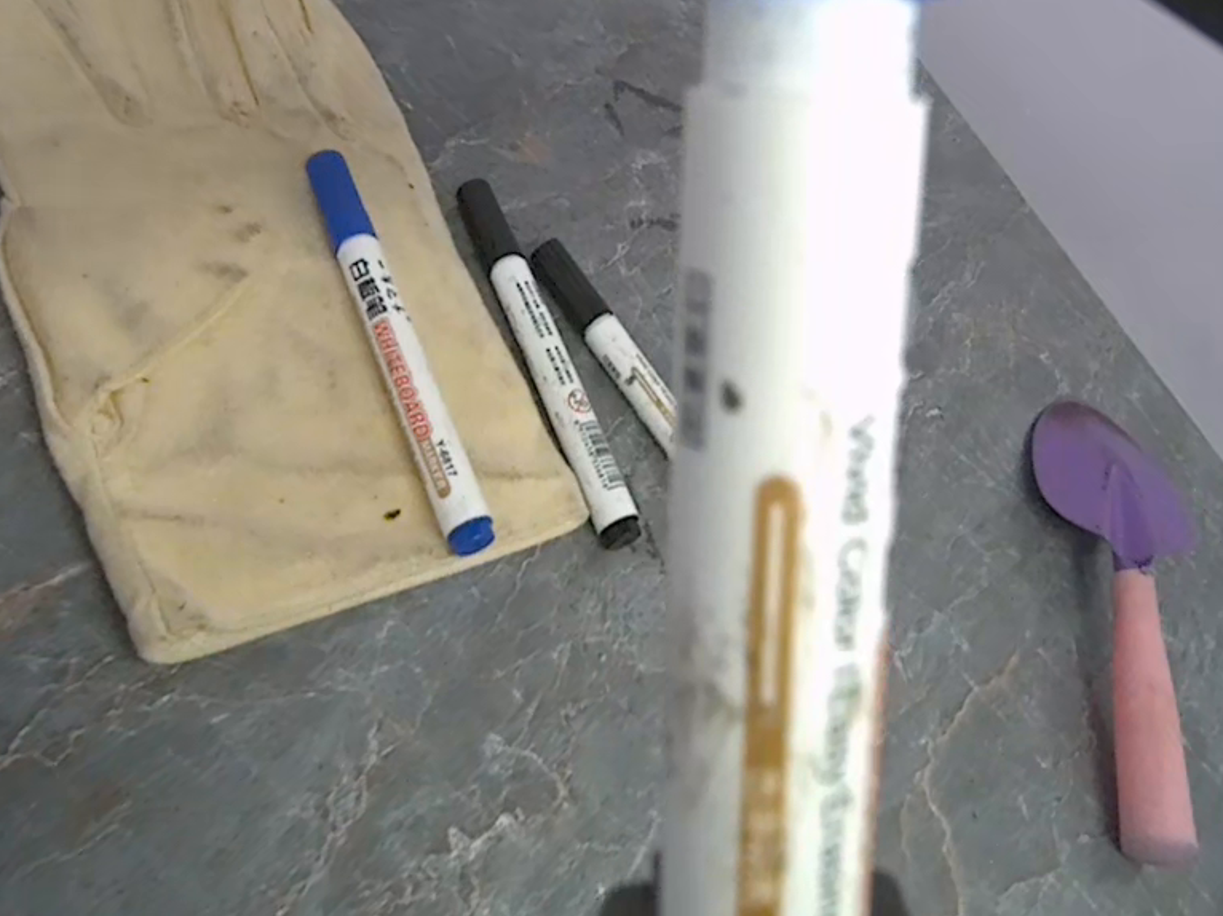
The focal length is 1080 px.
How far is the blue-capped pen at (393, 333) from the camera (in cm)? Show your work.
Physical size ~ 13.7 cm
Edges: (324, 152), (478, 554)
Size in the image = sqrt((478 - 324)**2 + (554 - 152)**2) = 430 px
Depth = focal length * physical size / size in the image = 1080 * 13.7 / 430 = 34.4 cm
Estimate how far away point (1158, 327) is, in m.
0.610
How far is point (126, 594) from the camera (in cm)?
26.0
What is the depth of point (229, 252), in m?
0.325
